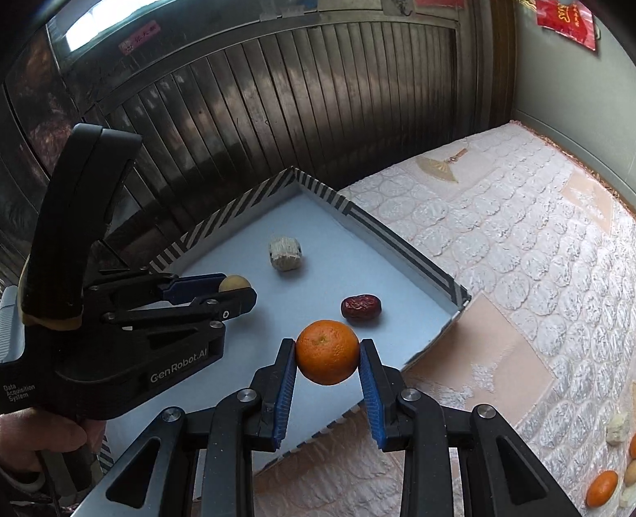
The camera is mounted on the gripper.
The depth of the mandarin near (x=327, y=351) is 11 cm.
Of the surface at (x=127, y=239) and the bed near (x=505, y=246), the more distant from the viewpoint is the surface at (x=127, y=239).
In this image, the depth of the surface at (x=236, y=189) is roughly 34 cm.
